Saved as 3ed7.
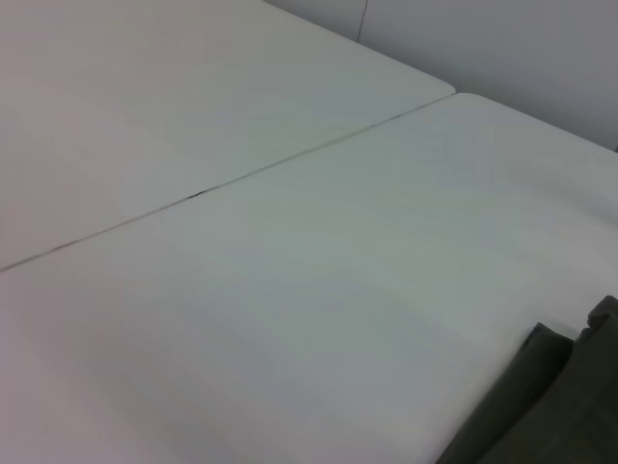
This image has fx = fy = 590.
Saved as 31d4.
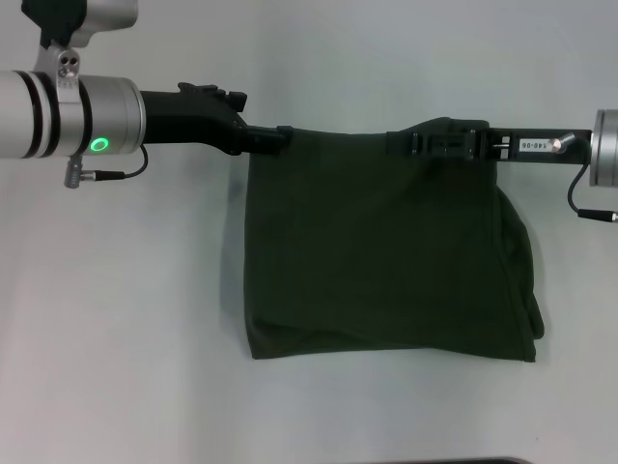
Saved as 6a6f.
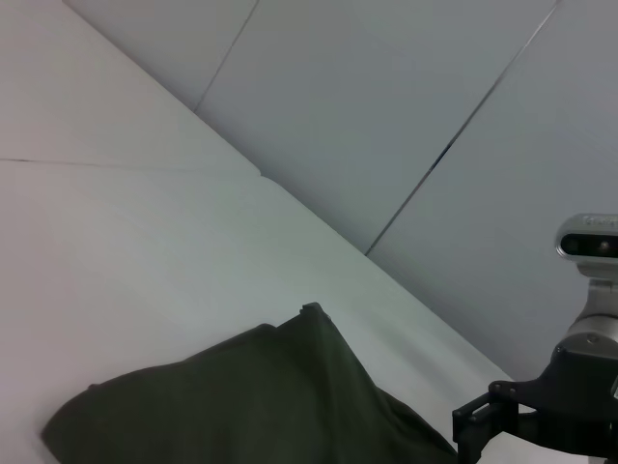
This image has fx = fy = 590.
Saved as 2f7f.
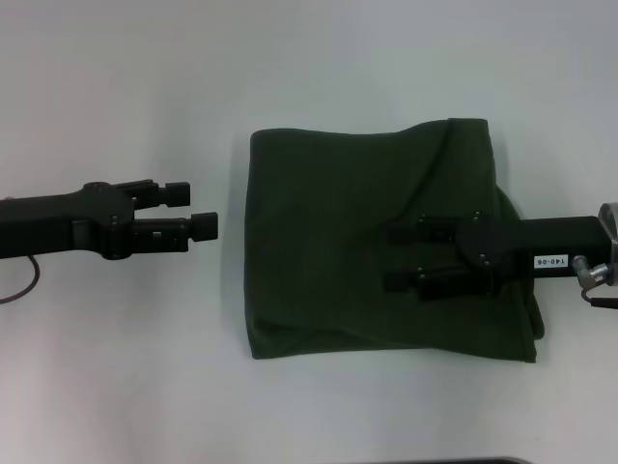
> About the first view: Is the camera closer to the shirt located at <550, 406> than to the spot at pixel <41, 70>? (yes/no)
Yes
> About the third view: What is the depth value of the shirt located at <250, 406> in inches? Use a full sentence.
The range from the camera to the shirt located at <250, 406> is 15.7 inches.
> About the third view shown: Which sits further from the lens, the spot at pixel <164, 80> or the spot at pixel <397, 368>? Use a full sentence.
Of the spot at pixel <397, 368> and the spot at pixel <164, 80>, the one with the larger depth is the spot at pixel <164, 80>.
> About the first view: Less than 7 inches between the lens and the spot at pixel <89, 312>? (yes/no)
No
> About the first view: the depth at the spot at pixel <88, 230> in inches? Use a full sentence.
The spot at pixel <88, 230> sits 15.2 inches from the camera.
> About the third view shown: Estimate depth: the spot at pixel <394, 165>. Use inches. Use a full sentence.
The distance from the camera to the spot at pixel <394, 165> is 35.9 inches.
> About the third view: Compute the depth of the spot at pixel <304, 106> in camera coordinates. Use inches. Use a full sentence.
The scene depth at the spot at pixel <304, 106> is 37.7 inches.
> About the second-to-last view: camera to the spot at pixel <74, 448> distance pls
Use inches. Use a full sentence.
Measured from the camera, the spot at pixel <74, 448> is 11.5 inches away.
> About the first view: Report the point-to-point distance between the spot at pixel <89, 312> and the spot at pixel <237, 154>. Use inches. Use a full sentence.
The Euclidean distance from the spot at pixel <89, 312> to the spot at pixel <237, 154> measures 8.9 inches.
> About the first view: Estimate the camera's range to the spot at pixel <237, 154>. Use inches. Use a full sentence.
As far as I can tell, the spot at pixel <237, 154> is 20.1 inches from the camera.
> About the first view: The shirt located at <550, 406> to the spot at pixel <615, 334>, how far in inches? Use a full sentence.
The distance separating the shirt located at <550, 406> and the spot at pixel <615, 334> is roughly 3.5 inches.
